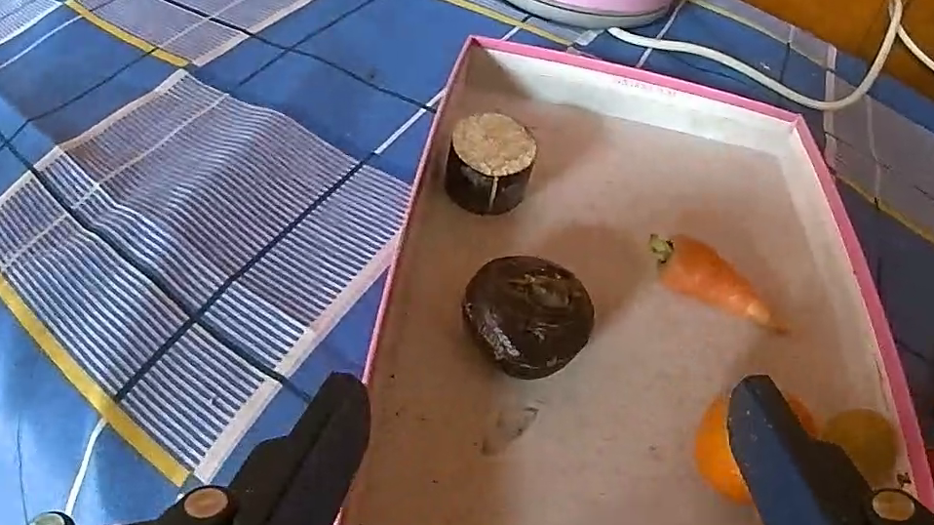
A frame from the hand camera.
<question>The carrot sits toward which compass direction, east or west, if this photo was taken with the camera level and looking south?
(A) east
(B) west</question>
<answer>(B) west</answer>
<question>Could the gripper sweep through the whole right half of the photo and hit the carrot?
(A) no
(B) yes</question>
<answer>(B) yes</answer>
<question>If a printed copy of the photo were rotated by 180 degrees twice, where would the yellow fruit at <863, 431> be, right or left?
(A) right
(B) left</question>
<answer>(A) right</answer>
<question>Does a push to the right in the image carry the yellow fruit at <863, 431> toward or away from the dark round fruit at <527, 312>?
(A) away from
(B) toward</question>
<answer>(A) away from</answer>
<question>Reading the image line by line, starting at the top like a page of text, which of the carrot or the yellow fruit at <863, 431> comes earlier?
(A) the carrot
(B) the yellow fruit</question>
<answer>(A) the carrot</answer>
